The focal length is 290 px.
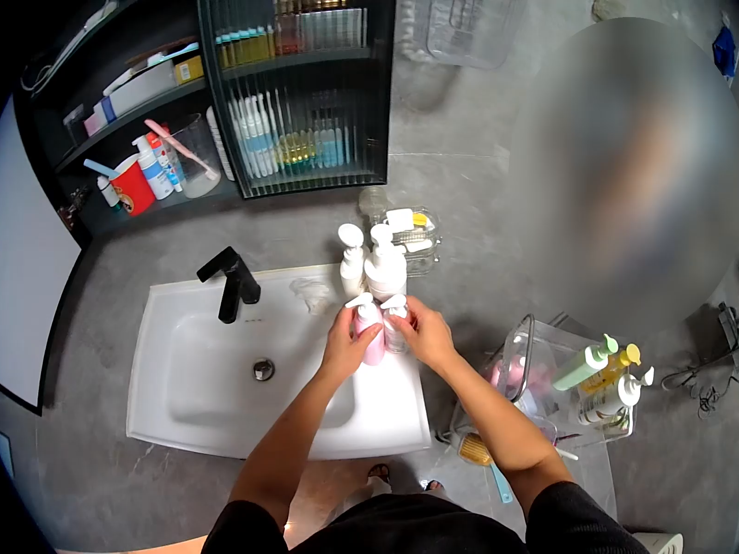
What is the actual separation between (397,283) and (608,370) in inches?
21.98

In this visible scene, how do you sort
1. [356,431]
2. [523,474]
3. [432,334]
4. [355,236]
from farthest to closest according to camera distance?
[356,431], [355,236], [432,334], [523,474]

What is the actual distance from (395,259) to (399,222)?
0.125 m

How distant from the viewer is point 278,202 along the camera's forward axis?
0.599m

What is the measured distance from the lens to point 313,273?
72.7 cm

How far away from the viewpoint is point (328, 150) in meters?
0.377

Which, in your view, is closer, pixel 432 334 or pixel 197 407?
pixel 432 334

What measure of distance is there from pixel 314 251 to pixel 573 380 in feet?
2.346

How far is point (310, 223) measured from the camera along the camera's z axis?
62.6 cm

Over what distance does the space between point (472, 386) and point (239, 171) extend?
0.466 m

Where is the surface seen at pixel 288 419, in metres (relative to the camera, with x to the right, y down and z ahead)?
(-0.116, 0.194, 0.348)

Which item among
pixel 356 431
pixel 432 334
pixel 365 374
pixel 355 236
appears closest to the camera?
pixel 432 334

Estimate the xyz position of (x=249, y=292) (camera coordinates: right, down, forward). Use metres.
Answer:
(-0.299, 0.035, 0.662)

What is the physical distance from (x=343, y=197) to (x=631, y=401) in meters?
0.753

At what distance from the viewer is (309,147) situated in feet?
1.217

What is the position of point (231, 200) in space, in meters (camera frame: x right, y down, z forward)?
(-0.323, -0.178, 0.591)

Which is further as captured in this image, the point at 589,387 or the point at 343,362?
the point at 589,387

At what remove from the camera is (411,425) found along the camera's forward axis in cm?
51.7

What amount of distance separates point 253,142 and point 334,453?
23.49 inches

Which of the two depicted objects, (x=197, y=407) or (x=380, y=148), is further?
(x=197, y=407)

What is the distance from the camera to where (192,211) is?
62.9 centimetres

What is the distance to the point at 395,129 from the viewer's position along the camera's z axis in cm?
45.1

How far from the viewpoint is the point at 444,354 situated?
0.408m
